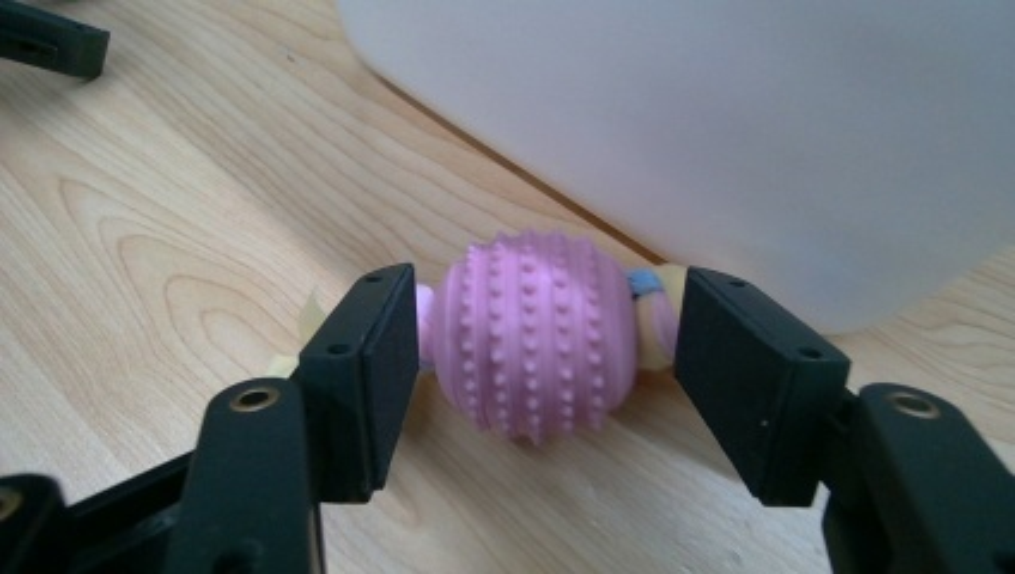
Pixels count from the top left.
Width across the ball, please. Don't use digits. five centimetres
